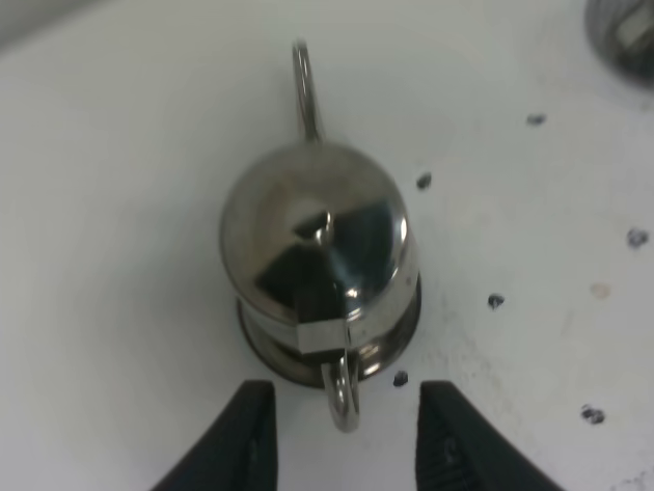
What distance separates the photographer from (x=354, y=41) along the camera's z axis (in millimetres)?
360

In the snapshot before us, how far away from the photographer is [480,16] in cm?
35.8

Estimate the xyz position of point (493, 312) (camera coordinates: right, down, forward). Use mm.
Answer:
(82, 33, 311)

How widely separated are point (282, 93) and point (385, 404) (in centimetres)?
17.7

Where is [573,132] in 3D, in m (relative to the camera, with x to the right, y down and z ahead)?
(0.129, -0.059, 0.334)

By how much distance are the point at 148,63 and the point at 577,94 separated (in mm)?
240

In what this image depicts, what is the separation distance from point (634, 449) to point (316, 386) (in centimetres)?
14.7

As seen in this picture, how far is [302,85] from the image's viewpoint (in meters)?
0.355

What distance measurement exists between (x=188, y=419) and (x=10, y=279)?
12.4cm

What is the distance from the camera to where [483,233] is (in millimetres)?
322

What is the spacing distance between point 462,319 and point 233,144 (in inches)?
6.09

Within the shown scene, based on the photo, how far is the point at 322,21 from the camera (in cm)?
36.6

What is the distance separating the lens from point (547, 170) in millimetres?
329

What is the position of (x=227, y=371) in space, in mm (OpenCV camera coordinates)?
(-49, 62, 315)

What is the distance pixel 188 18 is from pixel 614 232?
0.264 meters

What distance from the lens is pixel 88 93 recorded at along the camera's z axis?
1.201 feet

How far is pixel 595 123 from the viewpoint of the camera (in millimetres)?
334

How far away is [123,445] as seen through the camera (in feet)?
1.015
